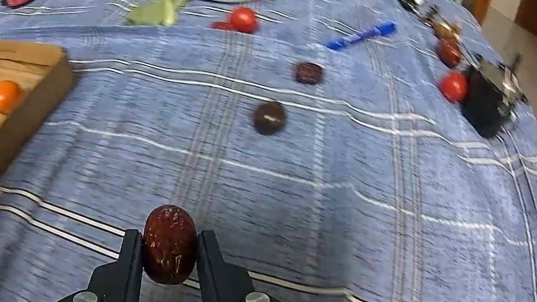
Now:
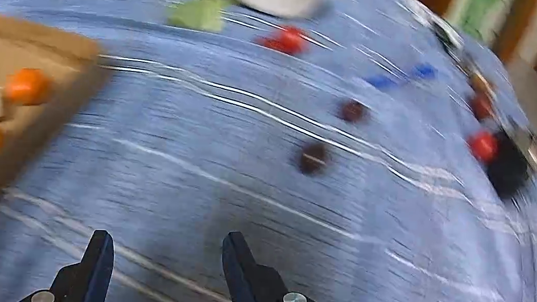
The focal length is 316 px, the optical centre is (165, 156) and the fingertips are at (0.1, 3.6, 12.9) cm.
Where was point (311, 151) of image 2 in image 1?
[268, 112]
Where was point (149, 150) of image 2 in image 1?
[113, 134]
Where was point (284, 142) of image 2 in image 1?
[240, 109]
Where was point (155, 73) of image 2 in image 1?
[116, 69]
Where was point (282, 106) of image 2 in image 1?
[236, 79]
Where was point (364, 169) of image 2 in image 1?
[324, 122]
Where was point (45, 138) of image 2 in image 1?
[21, 138]
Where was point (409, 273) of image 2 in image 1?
[387, 214]
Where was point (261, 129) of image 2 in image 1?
[217, 101]
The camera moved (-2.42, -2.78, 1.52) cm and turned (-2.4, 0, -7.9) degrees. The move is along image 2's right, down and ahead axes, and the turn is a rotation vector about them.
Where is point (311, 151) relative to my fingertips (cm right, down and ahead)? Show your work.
Match in image 1: (268, 112)
Lens distortion: too large to triangulate
Depth ≈ 19.8 cm
Right of the camera ≈ 9.9 cm
Down from the camera ≈ -0.3 cm
From the fingertips = (right, down, depth) − fingertips = (9.9, -0.3, 19.8) − (0.1, 3.6, 12.9) = (9.8, -3.9, 6.9) cm
If I closed now, would that point be between the fingertips? no
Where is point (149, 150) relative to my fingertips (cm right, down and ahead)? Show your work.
Match in image 1: (113, 134)
Lens distortion: small
Corrected for the turn = (113, 134) rotated by (2.4, 0, 7.9) degrees = (117, 114)
Parallax in y = 114 − 150 = -36 px
Pixels from centre = 114 − 156 = -42 px
Depth = (focal length × move down − pixels from centre × move ahead) ÷ parallax = (316 × (-2.78) − (-42) × 1.52) ÷ (-36) = (-878.48 − (-63.84)) ÷ (-36) = -814.64 ÷ (-36) = 22.6 cm
Right of the camera = (x − centre x) × depth ÷ focal length = (149 − 165) × 22.6 ÷ 316 = -1.1 cm
Down from the camera = (y − centre y) × depth ÷ focal length = (150 − 156) × 22.6 ÷ 316 = -0.4 cm
From the fingertips = (right, down, depth) − fingertips = (-1.1, -0.4, 22.6) − (0.1, 3.6, 12.9) = (-1.2, -4.0, 9.7) cm
If I closed now, would that point be between the fingertips? no
